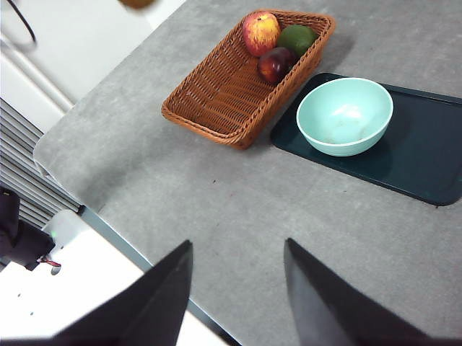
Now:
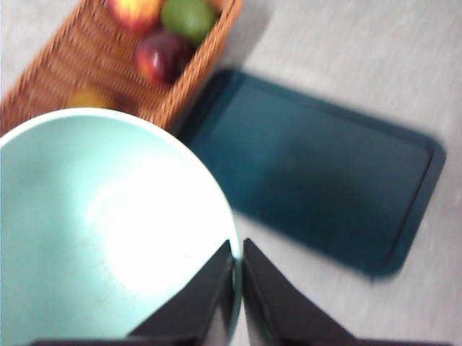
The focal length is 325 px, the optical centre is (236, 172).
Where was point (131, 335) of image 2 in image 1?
on the gripper
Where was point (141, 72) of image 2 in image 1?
[262, 71]
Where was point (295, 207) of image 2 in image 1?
[372, 156]
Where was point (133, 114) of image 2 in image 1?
[252, 104]
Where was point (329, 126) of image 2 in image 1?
[400, 103]
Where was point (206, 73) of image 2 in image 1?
[306, 75]
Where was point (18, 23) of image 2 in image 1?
[176, 59]
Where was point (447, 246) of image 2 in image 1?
out of view
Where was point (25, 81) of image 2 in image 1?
[187, 81]
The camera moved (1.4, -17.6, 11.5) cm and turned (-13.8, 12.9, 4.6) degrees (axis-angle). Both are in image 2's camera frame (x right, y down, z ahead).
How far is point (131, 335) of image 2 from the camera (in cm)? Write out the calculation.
In image 1: it moves with the camera, so can't triangulate
Estimated depth ≈ 6.8 cm
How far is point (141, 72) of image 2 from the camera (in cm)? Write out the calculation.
In image 1: (262, 71)
Lens distortion: small
Without the rotation = (262, 71) rotated by (13.8, -12.9, -4.6) degrees = (174, -25)
Shift in y = -25 - 72 = -97 px
Pixels from centre = -25 - 172 = -197 px
Depth = (focal length · move down - pixels from centre · move ahead) / shift = (325 · (-17.6) - (-197) · 11.5) / (-97) = (-5720 - (-2265.5)) / (-97) = -3454.5 / (-97) = 35.6 cm
